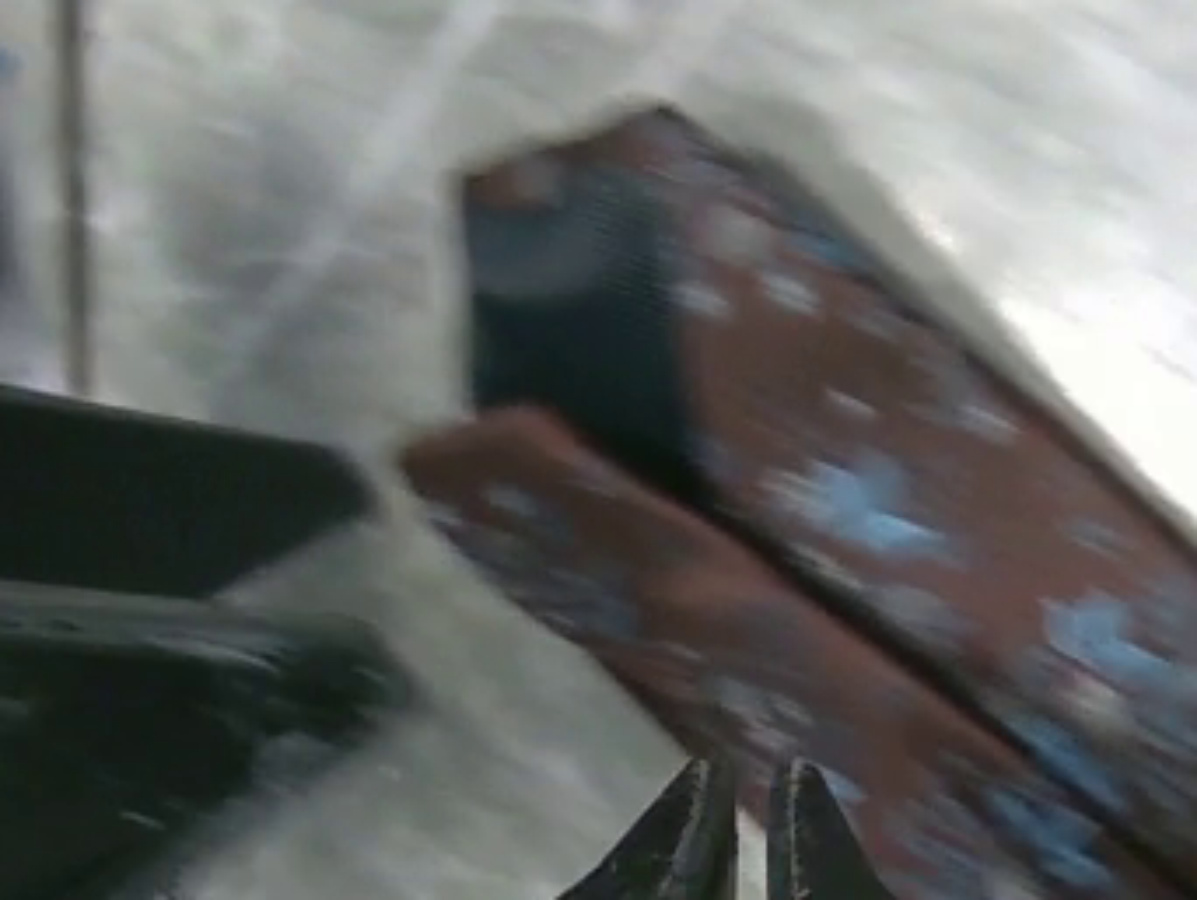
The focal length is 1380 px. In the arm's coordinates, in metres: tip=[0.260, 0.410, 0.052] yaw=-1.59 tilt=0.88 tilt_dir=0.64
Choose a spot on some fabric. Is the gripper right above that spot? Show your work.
Fabric: pixel (852, 562)
Going straight down, the gripper lands at: (887, 733)
Gap right in the image ≈ -0.006 m
Gap up in the image ≈ 0.021 m
Image right, in the arm's axes = (cos(yaw), sin(yaw)) = (cos(-1.59), sin(-1.59)) = (-0.019, -1.000)
Image up, in the arm's axes = (-sin(yaw), cos(yaw)) = (1.000, -0.019)
Move = gap right × image right + gap up × image up = -0.006 × (-0.019, -1.000) + 0.021 × (1.000, -0.019) = (0.021, 0.006) m
New position = tip + move = (0.260, 0.410) + (0.021, 0.006) = (0.281, 0.416) m
Length of the move = √(0.021² + 0.006²) = 0.022 m
Lined up (within 0.02 m)? 0.022 ≥ 0.02, so no
